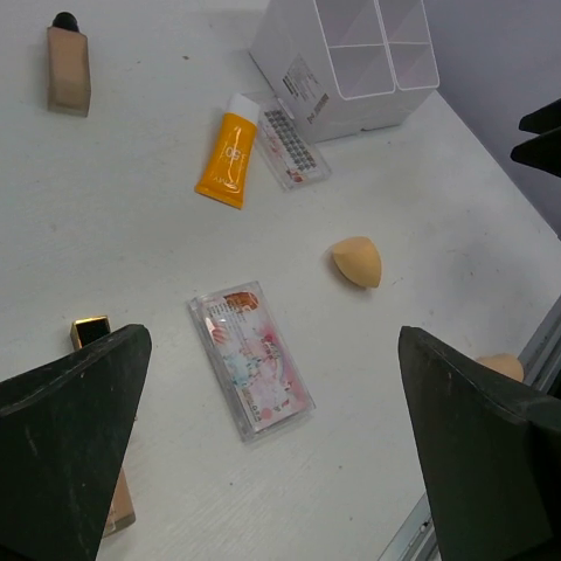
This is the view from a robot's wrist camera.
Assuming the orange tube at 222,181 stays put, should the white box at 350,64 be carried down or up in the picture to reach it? Down
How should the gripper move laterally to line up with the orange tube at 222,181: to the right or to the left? Left
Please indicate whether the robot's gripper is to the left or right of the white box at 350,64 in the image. Left
